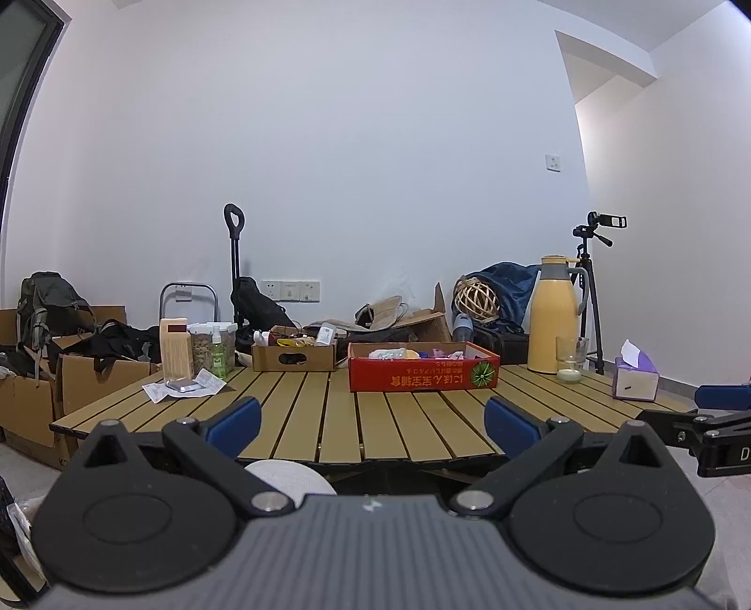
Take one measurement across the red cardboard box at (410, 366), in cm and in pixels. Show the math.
Real span ≈ 32.6 cm
Edge pixels: (348, 368), (500, 364)
Span in the image = sqrt((500 - 348)^2 + (368 - 364)^2) = 152 px
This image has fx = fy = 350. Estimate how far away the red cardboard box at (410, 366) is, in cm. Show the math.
Depth = focal length * real span / span in the image = 350 * 32.6 / 152 = 75.1 cm
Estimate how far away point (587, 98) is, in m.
2.432
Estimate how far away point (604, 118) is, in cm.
225.9
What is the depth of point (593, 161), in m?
2.460
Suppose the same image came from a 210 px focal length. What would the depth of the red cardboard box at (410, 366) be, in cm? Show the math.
Depth = focal length * real span / span in the image = 210 * 32.6 / 152 = 45.0 cm
